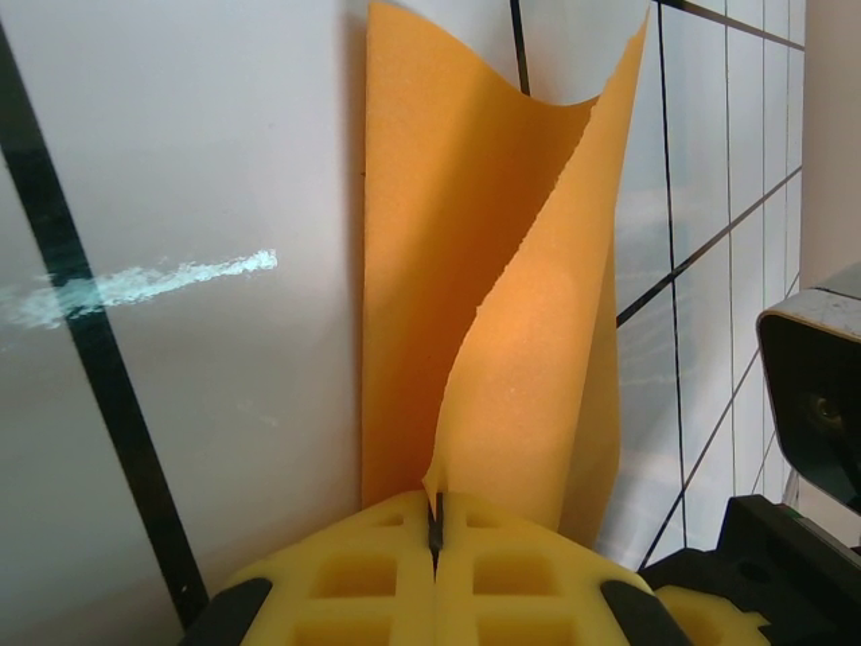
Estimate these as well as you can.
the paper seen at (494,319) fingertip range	4 cm
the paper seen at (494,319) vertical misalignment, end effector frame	3 cm up
